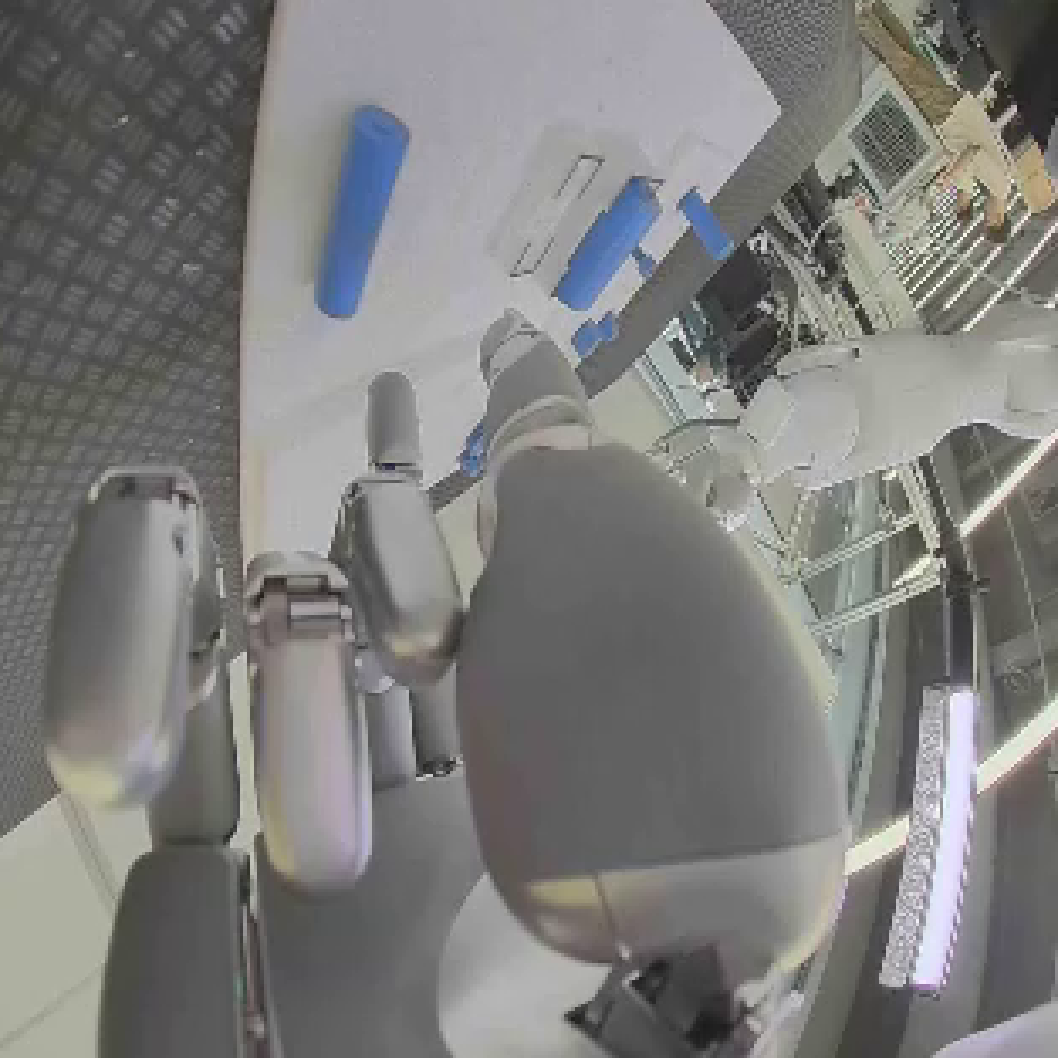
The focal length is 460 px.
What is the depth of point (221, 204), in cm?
9.2
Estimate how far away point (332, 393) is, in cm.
19.4
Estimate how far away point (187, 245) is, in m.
0.092
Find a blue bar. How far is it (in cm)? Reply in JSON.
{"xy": [376, 147], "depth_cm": 9.1}
